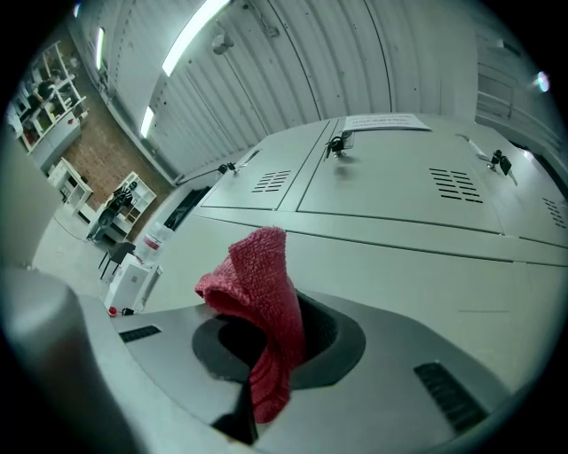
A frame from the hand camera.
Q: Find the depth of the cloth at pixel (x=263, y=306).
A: 6 centimeters
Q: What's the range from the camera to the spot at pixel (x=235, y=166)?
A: 43 centimeters
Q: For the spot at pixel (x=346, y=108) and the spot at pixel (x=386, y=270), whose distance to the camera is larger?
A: the spot at pixel (x=346, y=108)
